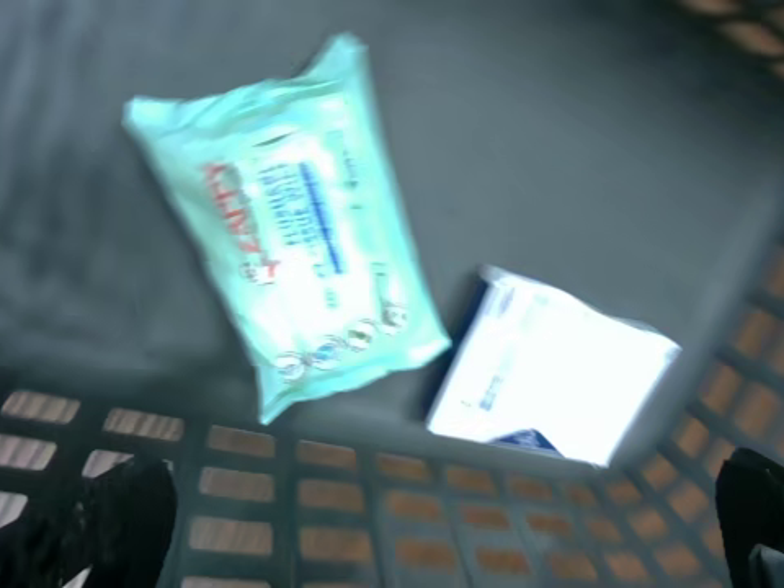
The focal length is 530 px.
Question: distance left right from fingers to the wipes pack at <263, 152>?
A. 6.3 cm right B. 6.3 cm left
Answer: B. 6.3 cm left

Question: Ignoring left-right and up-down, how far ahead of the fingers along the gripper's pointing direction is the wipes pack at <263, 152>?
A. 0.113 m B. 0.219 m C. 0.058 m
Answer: A. 0.113 m

